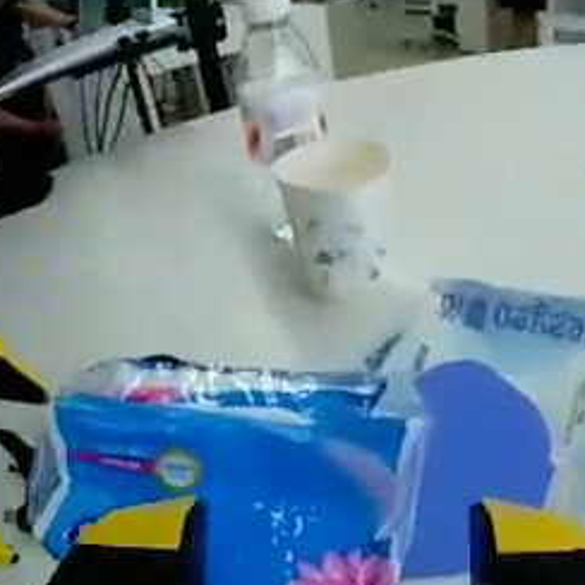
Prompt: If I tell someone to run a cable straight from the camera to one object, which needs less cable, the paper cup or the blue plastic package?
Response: The blue plastic package

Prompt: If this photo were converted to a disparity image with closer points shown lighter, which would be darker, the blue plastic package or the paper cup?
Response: The paper cup

